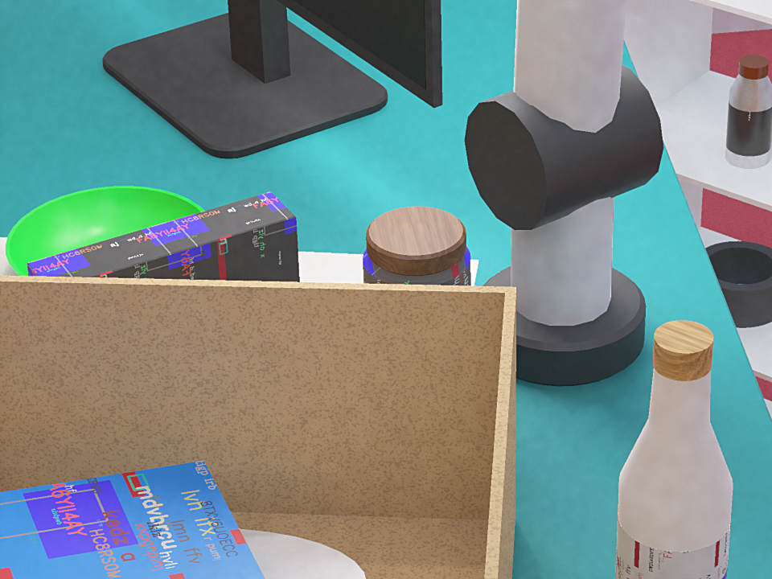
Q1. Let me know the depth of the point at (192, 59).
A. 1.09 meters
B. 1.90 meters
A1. B

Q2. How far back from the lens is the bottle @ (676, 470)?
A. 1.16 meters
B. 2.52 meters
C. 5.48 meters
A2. A

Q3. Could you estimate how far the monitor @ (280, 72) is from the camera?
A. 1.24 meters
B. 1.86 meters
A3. B

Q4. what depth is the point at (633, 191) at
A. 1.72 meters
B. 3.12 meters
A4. A

